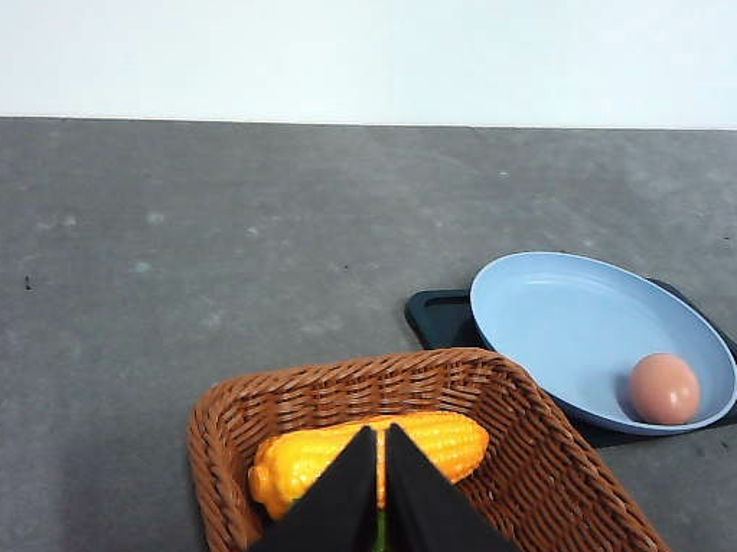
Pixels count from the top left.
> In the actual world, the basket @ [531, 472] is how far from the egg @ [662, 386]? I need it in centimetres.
roughly 13.3 centimetres
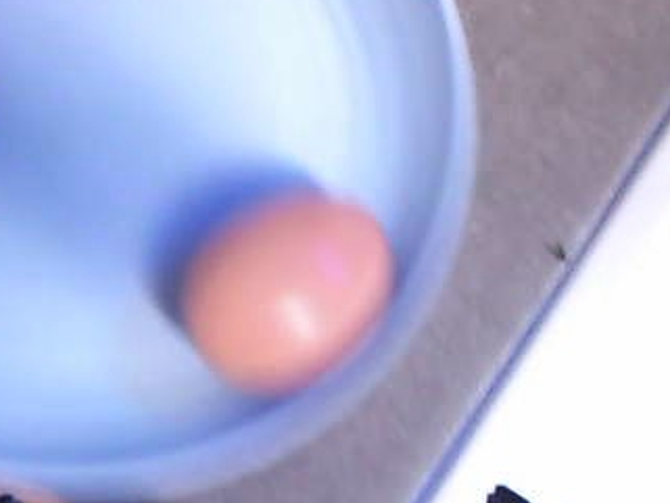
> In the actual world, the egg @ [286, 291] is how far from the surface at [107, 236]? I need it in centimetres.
roughly 5.1 centimetres
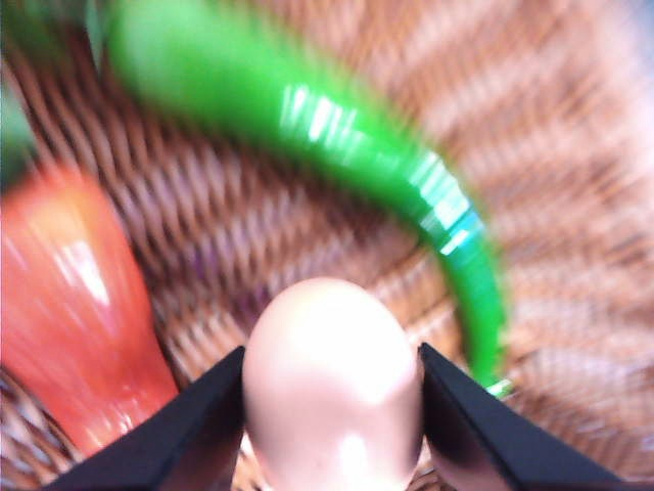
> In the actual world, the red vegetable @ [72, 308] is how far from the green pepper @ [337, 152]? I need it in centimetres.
roughly 7.6 centimetres
